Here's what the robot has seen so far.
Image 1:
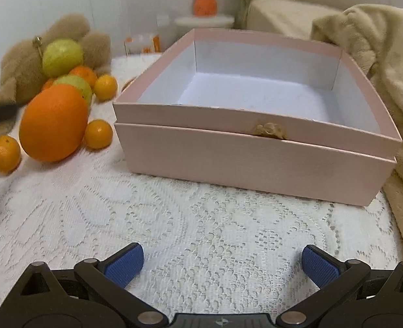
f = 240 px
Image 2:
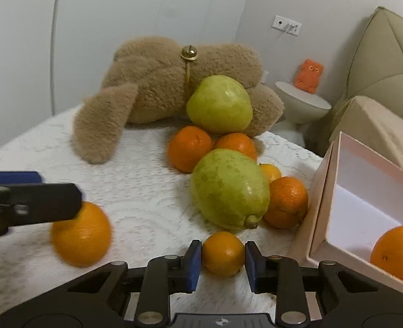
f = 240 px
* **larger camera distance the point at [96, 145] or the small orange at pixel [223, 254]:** point at [96, 145]
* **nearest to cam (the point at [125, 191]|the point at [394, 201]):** point at [125, 191]
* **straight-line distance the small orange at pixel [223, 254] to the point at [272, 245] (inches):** 2.9
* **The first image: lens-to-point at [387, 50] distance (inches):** 7.4
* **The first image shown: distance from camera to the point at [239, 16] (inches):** 47.9
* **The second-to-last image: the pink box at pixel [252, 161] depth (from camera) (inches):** 5.8
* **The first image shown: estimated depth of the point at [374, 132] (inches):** 5.6
